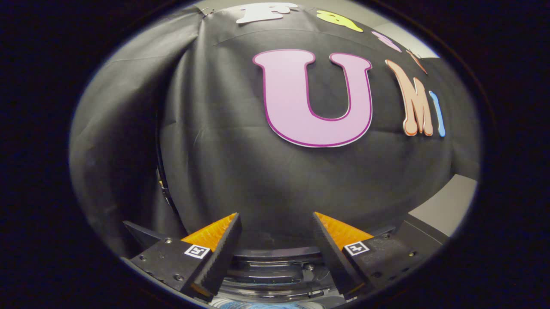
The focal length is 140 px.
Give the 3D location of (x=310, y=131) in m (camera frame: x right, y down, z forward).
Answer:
(0.070, -0.073, 0.305)

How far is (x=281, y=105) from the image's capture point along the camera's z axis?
292 mm

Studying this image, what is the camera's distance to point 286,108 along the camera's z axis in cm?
29.3

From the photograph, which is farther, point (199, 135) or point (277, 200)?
point (277, 200)

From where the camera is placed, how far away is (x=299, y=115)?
29.6cm

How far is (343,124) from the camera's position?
29.2cm

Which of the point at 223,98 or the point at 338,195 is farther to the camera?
the point at 338,195

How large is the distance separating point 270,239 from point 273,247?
0.158 ft

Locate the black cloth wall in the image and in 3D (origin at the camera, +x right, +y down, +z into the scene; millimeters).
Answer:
(240,162), at (-91, 7, 326)

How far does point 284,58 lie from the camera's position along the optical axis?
0.827 ft

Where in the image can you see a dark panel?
[419,240]

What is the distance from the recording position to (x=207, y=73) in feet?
0.856

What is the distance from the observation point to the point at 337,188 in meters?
0.334

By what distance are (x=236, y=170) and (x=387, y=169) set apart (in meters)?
0.418

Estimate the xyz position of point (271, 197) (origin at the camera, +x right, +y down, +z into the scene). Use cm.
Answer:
(-1.8, 10.8, 34.2)

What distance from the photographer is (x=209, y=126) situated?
29.8 cm

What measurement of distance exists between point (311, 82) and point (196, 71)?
0.978 feet

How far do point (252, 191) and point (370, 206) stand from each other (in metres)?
0.351
